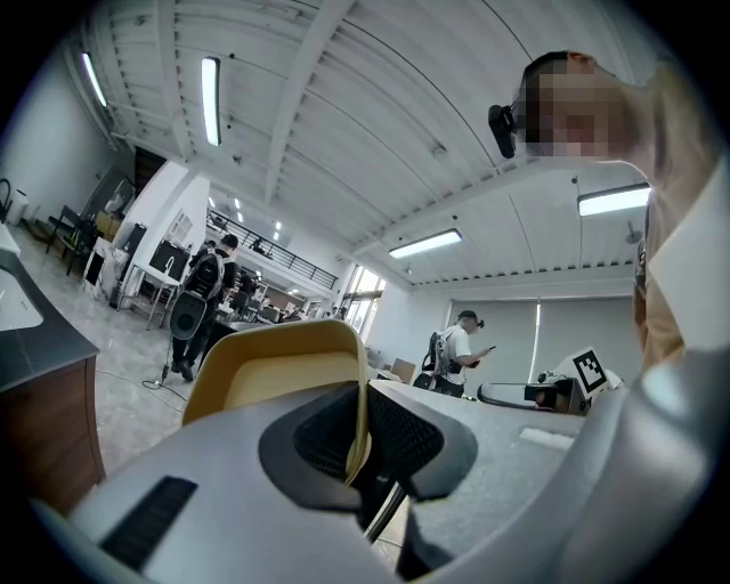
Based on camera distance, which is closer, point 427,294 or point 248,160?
point 248,160

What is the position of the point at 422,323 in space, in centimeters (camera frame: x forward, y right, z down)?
(383.4, 132.3, 64.9)

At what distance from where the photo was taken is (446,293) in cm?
360.2

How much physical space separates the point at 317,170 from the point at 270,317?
294.8 centimetres

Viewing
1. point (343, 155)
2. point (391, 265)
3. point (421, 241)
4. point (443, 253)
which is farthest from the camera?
point (391, 265)

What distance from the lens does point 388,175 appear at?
1769mm

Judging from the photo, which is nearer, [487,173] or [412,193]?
[487,173]

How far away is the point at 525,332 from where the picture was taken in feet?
7.434

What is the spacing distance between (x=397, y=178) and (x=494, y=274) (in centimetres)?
242.7

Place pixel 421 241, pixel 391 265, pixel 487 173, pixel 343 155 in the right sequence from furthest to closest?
1. pixel 391 265
2. pixel 421 241
3. pixel 343 155
4. pixel 487 173

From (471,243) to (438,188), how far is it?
1.059m

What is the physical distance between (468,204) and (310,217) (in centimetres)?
265.7

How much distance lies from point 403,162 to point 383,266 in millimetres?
2492

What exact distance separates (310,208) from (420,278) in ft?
9.310

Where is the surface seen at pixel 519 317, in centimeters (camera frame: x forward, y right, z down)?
(241.5, 269.2, 39.2)

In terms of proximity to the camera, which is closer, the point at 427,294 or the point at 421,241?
the point at 421,241

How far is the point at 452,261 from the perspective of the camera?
2.922 m

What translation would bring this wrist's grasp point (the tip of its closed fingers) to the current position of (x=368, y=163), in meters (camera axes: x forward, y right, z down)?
(1.580, 0.038, -1.551)

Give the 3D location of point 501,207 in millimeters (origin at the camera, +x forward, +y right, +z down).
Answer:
(1544, 1550, -1005)

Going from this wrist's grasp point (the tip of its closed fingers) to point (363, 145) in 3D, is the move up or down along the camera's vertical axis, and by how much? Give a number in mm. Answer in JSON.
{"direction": "up", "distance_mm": 1631}

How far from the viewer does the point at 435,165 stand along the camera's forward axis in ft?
4.786

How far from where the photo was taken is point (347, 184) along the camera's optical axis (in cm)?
208.1

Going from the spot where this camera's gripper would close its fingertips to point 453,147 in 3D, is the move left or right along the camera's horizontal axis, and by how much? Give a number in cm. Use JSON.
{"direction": "right", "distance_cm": 80.7}

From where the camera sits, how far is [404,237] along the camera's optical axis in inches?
110.46

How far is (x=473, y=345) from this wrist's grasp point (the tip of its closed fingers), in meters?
3.591

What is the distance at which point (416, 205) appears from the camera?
6.762 ft

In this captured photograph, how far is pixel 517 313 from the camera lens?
2.466m
